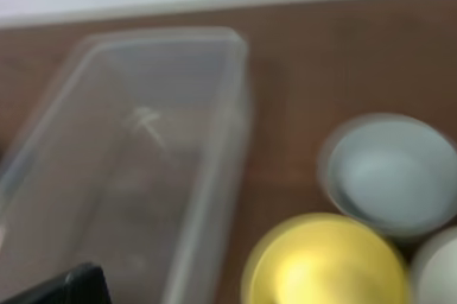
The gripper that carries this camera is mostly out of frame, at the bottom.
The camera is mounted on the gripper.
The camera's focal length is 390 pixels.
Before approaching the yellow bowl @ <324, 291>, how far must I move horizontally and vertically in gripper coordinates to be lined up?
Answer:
Right: 3.1 centimeters and down: 16.5 centimeters.
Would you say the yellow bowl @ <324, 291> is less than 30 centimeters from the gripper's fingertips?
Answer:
Yes.
